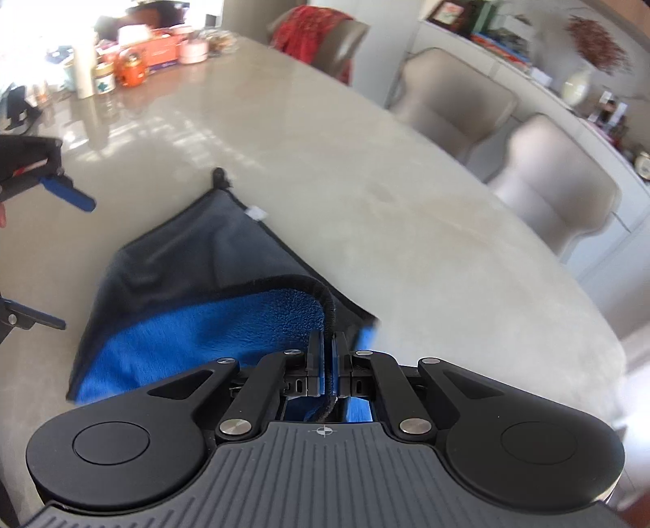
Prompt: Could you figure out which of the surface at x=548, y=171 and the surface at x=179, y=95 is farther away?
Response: surface at x=548, y=171

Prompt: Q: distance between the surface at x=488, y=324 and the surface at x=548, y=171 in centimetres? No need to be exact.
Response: 82

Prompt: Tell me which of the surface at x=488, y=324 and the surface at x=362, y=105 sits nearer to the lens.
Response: surface at x=488, y=324

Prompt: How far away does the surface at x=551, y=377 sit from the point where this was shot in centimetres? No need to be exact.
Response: 31

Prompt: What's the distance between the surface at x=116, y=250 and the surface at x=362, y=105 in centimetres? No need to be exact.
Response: 56

